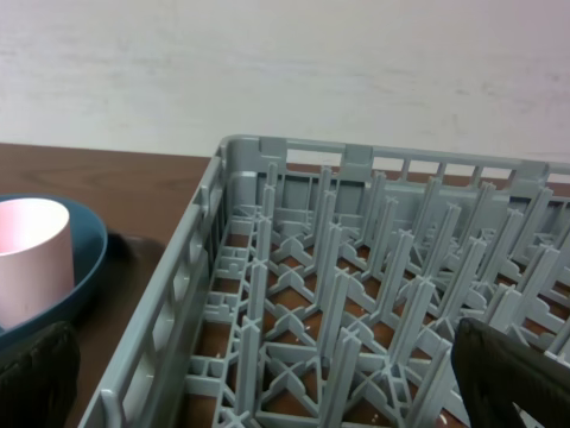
To retreat from the pink cup, should a gripper at the image's centre head right or left in the picture?

Right.

Sweeping left in the camera image, does the gripper travel toward or away from the pink cup?

Toward.

Left or right: which direction should I push the grey rack near 435,251 to widen its gap from the photo's centre line?

Right.

